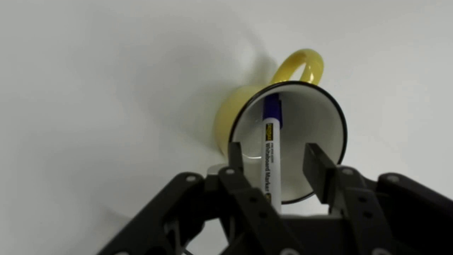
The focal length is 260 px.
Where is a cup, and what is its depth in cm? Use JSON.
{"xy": [313, 121], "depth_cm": 22.7}
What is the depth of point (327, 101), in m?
0.197
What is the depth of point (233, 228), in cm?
10.4
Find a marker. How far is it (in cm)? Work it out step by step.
Location: (271, 125)
Edges: (262, 153), (280, 153)
Size in pixels = 280 - 262 = 18 px
Actual size ≈ 1.3 cm
Distance from the camera = focal length × actual size / size in pixels = 260 × 1.3 / 18 = 18.8 cm
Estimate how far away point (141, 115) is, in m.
0.251
